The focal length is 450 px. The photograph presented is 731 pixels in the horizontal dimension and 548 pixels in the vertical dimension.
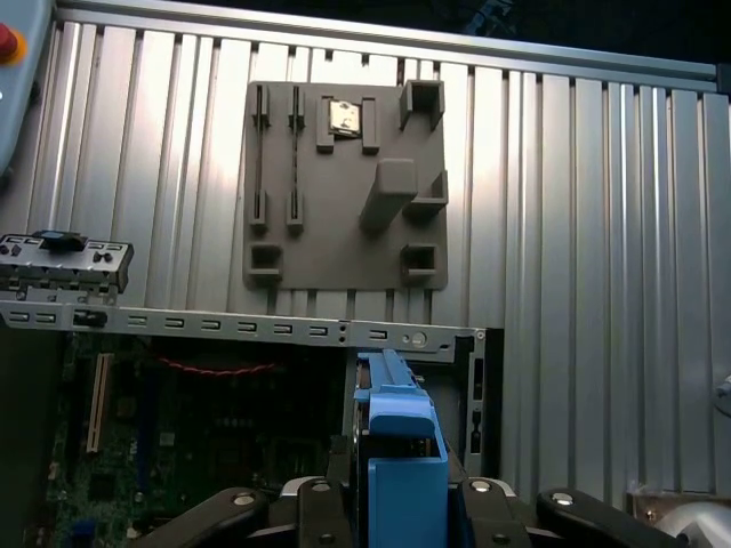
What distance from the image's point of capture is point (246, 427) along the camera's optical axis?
41.8 centimetres

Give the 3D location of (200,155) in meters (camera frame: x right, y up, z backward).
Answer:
(-0.171, 0.129, -0.465)

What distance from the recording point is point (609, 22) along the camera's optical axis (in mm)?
1461

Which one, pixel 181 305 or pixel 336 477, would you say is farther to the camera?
pixel 181 305

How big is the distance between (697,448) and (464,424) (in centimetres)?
36.0

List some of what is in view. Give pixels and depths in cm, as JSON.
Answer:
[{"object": "disk", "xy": [400, 451], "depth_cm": 12.0}, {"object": "grey fixture plate", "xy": [344, 188], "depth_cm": 46.6}]

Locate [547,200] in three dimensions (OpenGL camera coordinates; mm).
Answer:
(202, 88, -498)

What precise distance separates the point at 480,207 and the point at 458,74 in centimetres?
15.3

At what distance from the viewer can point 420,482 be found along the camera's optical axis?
0.11 metres

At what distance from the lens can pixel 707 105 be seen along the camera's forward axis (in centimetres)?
53.2

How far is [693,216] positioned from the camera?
0.52 m

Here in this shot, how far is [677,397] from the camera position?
0.49m

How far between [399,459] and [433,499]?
13mm

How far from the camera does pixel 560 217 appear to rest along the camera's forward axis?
498 mm

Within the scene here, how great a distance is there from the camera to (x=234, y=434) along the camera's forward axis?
16.40 inches

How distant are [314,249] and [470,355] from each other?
0.704 ft

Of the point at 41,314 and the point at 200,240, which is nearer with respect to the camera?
the point at 41,314

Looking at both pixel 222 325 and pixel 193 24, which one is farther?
pixel 193 24
